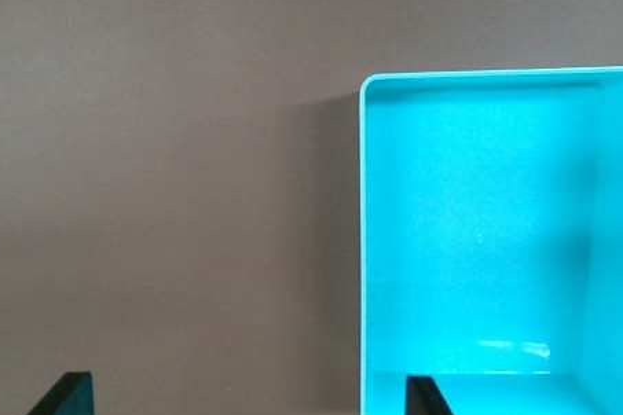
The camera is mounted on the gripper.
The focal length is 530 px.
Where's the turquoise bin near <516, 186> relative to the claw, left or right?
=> right
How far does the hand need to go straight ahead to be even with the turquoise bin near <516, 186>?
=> 354 mm
